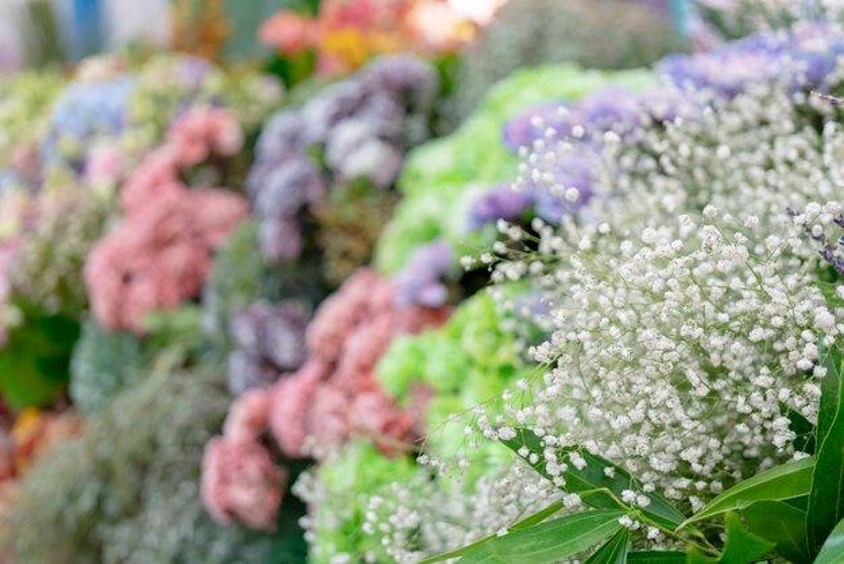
**how wide is the orange blurred flower located at (287,33), more than 0.043 m? (Y/N)**
Y

**width of the green leaf located at (595,479) (meters)? Use a full sentence.**
The green leaf located at (595,479) has a width of 0.03 m.

**The dried flower bunch located at (316,402) — how long is it (meters)? Use a full sentence.**
The physical length of the dried flower bunch located at (316,402) comes to roughly 0.27 m.

**Given the orange blurred flower located at (287,33) and the green leaf located at (595,479), return the one farther from the camera. Use a full sentence.**
In this photo, of the orange blurred flower located at (287,33) and the green leaf located at (595,479), the more distant one is the orange blurred flower.

**If you measured straight from the green leaf located at (595,479) to the purple flower cluster located at (341,142) with a ruler, what would you get (meters)? Use a full sentence.**
The 3D distance between the green leaf located at (595,479) and the purple flower cluster located at (341,142) comes to 0.88 m.

